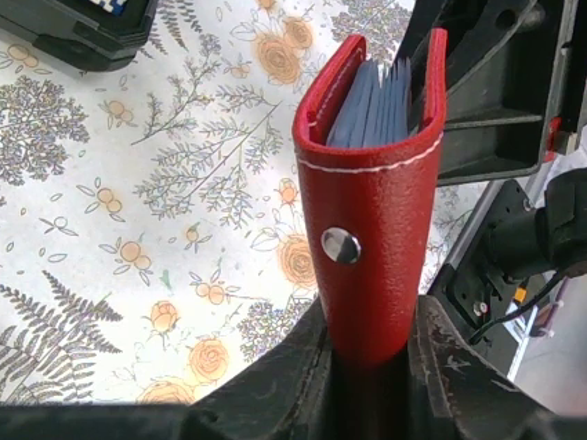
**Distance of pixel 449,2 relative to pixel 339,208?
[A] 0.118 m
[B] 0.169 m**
B

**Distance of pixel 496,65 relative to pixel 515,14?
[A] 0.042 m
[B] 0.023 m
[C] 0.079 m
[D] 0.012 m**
B

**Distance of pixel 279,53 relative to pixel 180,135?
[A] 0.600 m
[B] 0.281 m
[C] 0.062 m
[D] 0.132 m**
D

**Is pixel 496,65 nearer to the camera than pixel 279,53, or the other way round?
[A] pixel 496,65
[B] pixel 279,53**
A

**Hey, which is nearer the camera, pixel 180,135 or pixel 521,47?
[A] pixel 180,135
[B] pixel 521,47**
B

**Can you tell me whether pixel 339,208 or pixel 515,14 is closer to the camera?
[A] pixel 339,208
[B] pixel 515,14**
A

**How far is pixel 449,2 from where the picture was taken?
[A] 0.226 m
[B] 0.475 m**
A

